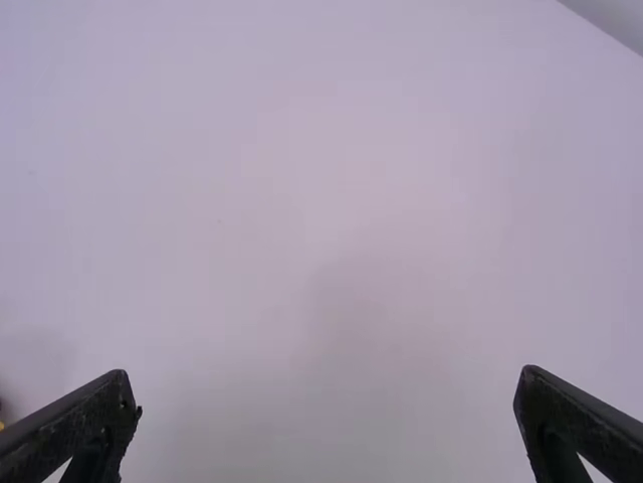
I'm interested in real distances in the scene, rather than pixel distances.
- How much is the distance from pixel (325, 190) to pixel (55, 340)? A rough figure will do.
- 14 cm
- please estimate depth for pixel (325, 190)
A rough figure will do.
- 21 cm
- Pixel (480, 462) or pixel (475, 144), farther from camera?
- pixel (475, 144)
